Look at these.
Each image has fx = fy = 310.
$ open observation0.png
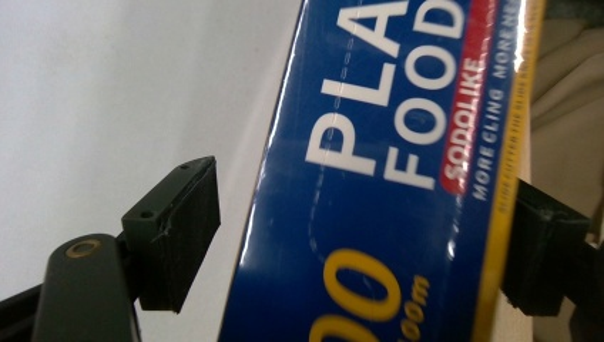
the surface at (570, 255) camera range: 7 centimetres.
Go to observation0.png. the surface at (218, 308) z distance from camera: 16 centimetres.
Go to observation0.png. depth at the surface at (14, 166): 17 centimetres.
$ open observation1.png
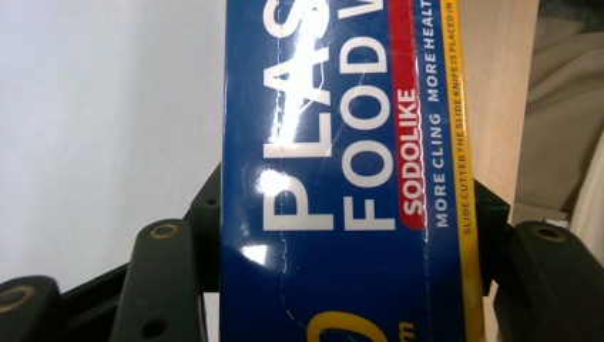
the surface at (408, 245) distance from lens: 7 centimetres.
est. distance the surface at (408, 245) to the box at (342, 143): 3 centimetres.
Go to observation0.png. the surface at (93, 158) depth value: 17 centimetres.
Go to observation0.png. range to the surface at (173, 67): 18 centimetres.
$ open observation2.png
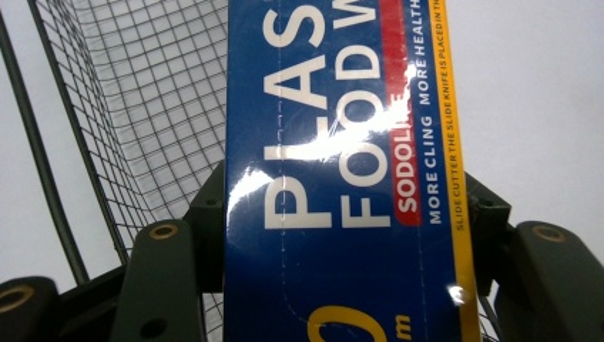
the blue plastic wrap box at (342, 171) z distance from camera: 8 centimetres.
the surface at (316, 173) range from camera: 8 centimetres.
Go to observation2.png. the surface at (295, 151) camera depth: 8 centimetres.
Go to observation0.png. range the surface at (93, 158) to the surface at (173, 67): 7 centimetres.
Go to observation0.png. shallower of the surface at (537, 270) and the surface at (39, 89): The surface at (537, 270).
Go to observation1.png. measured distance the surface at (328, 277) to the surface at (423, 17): 7 centimetres.
